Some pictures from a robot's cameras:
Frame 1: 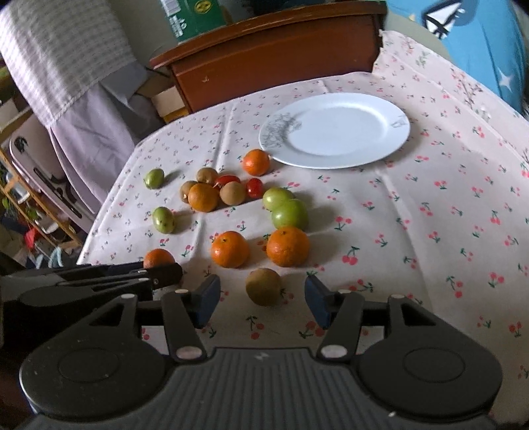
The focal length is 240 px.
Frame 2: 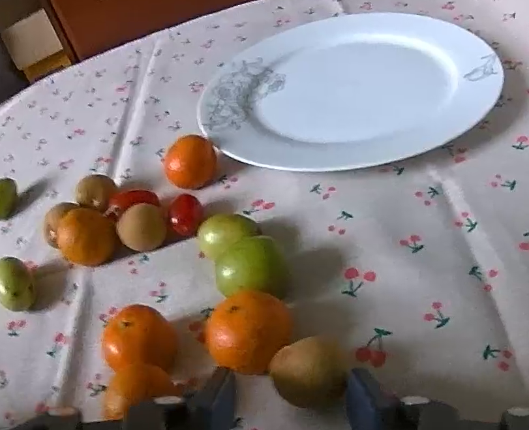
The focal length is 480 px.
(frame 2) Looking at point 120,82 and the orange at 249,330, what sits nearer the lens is the orange at 249,330.
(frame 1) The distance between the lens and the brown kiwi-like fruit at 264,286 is 16 cm.
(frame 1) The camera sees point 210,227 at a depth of 25 cm.
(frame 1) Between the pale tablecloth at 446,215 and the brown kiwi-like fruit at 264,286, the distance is 17 cm.
